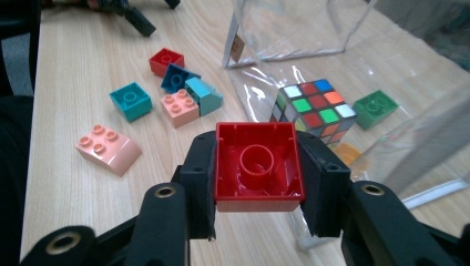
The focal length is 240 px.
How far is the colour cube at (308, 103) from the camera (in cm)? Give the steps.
Physical size ~ 7.6 cm
Endpoints: (278, 92), (354, 122)
Apparent size = sqrt((354 - 278)**2 + (122 - 92)**2) = 82 px
Distance = focal length * physical size / apparent size = 240 * 7.6 / 82 = 22.2 cm
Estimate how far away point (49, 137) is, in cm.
24.5
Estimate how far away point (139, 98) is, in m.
0.272
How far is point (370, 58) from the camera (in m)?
0.383
